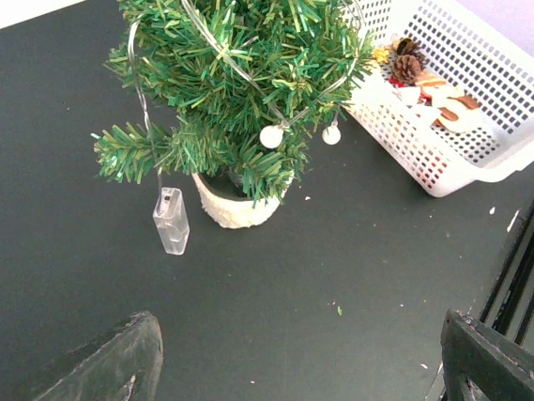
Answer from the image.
Input: Applying a synthetic depth-of-field filter focused right near the lens, which would lose less detail, the pine cone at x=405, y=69 or the tree?
Output: the tree
Input: Which side, left or right, should the arm veer to avoid clipping the white basket at x=530, y=108?
Output: left
Input: With fake shallow focus locked on the nearest part of the scene, which of the pine cone or the tree would look softer?
Output: the pine cone
Input: Would a block dropped immediately to the image-left of the pine cone crowd the space between the pine cone and the tree?
Output: yes
Input: Splitting the picture with one vertical line so the pine cone and the tree land on different sides, which side gets the pine cone: right or left?
Output: right
